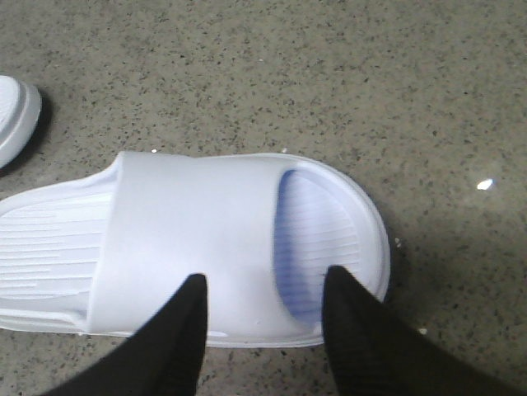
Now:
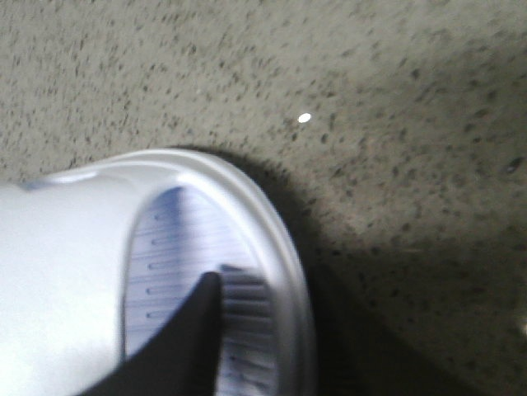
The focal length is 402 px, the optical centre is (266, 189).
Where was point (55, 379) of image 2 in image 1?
[227, 257]
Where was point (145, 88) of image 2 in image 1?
[251, 121]
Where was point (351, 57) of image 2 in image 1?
[395, 119]
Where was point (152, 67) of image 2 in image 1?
[258, 109]
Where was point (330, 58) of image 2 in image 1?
[382, 119]
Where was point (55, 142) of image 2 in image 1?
[170, 147]
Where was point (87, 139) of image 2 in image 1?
[199, 147]
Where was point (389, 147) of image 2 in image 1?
[417, 168]
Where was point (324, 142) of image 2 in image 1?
[377, 163]
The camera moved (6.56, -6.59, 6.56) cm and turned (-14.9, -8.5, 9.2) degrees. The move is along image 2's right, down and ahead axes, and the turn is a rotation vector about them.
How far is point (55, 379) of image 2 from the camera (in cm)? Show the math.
Match in image 1: (227, 257)
Lens distortion: small
With the camera's turn undone = (227, 257) rotated by (14.9, 8.5, -9.2) degrees = (290, 152)
Shift in x = 290 − 55 = 235 px
Pixels from centre = 290 − 266 = 24 px
Depth = (focal length × move right − pixels from centre × move ahead) / shift = (402 × 6.56 − 24 × 6.56) / 235 = (2637.12 − 157.44) / 235 = 2479.68 / 235 = 10.6 cm
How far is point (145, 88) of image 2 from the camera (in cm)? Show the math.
Match in image 1: (251, 121)
Lens distortion: small
With the camera's turn undone = (251, 121) rotated by (14.9, 8.5, -9.2) degrees = (292, 4)
Shift in x = 292 − 145 = 147 px
Pixels from centre = 292 − 266 = 26 px
Depth = (focal length × move right − pixels from centre × move ahead) / shift = (402 × 6.56 − 26 × 6.56) / 147 = (2637.12 − 170.56) / 147 = 2466.56 / 147 = 16.8 cm
